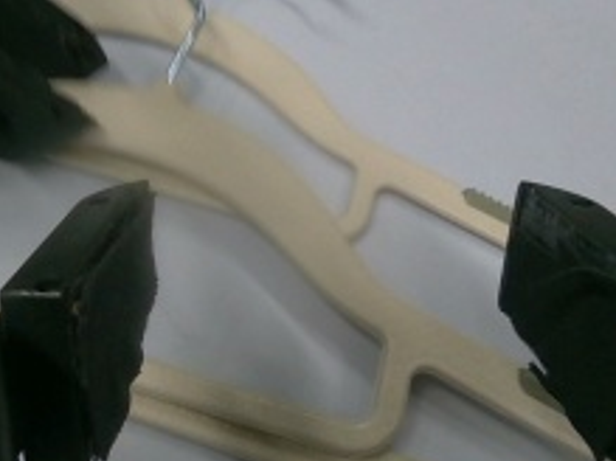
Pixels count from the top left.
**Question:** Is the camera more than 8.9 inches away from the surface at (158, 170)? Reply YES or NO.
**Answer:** NO

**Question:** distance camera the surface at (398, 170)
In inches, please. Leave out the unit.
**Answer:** 6.9

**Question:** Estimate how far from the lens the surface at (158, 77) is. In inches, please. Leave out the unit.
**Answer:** 7.2

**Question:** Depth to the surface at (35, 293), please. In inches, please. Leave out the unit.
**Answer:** 2.5

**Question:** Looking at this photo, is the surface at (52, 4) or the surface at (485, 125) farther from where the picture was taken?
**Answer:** surface at (485, 125)

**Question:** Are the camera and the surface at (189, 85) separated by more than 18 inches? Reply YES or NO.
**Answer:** NO

